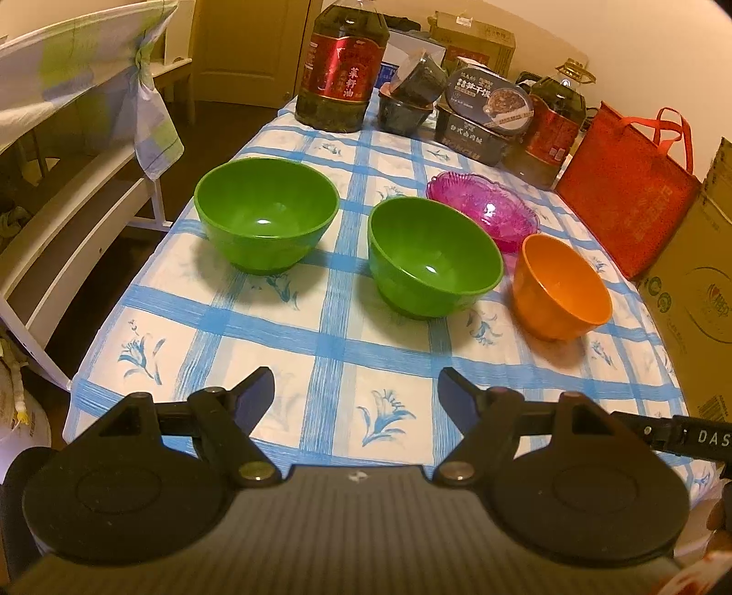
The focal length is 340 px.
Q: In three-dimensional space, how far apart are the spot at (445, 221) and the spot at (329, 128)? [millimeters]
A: 406
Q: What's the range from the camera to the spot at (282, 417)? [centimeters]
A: 26.0
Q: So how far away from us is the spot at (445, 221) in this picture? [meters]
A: 0.390
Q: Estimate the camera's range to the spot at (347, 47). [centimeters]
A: 53.8
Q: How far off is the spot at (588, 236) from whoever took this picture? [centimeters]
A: 63.1
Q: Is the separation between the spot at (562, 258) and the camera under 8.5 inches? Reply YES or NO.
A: NO.
